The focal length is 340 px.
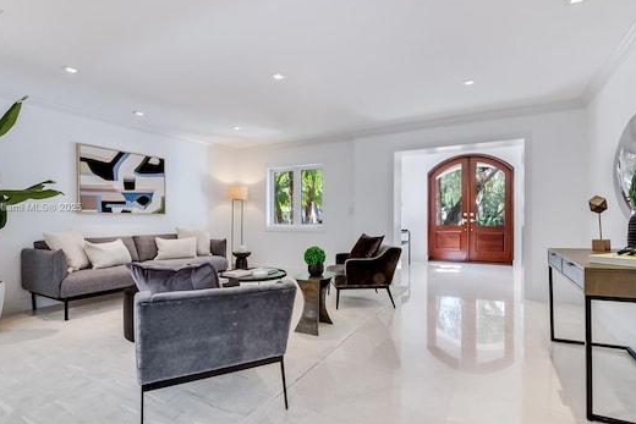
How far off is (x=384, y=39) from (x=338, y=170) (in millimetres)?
3506

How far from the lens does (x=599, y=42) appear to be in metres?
2.86

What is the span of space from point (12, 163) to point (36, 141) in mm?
382

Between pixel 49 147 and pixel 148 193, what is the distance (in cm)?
144

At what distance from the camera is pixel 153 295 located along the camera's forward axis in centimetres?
171

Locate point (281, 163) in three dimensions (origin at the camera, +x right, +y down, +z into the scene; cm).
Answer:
(-72, -98, 676)

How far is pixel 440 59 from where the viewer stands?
3145 mm

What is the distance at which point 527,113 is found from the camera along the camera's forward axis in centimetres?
455

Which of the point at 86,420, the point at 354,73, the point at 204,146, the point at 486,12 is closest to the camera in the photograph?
the point at 86,420

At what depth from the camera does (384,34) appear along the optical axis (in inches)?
106

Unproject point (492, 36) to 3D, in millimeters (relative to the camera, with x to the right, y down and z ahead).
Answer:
(1410, -1427, 2744)

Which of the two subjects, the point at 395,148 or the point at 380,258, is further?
the point at 395,148

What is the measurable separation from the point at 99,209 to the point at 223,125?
2.16 meters

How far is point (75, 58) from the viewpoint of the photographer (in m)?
3.08

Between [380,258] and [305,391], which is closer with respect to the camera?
[305,391]

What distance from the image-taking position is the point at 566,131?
4.34 metres

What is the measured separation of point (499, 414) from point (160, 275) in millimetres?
2095

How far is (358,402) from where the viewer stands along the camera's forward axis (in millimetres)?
2028

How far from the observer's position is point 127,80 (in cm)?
359

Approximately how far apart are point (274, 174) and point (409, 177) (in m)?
3.53

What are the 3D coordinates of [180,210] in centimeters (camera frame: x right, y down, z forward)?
(-244, -2, 603)

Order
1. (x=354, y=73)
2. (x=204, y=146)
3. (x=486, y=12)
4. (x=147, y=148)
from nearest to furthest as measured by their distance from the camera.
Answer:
(x=486, y=12) → (x=354, y=73) → (x=147, y=148) → (x=204, y=146)

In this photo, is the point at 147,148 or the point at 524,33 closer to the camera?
the point at 524,33
